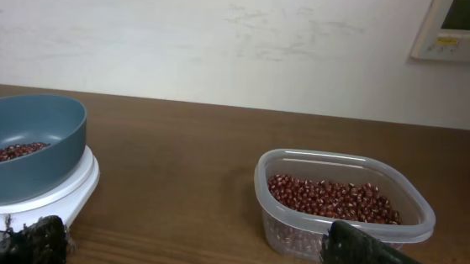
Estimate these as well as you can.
L/R of the bowl located at x=2, y=123 w.r.t. gripper: Left.
forward distance from the gripper tips along the gripper's axis to the bowl located at x=2, y=123: 256 mm.
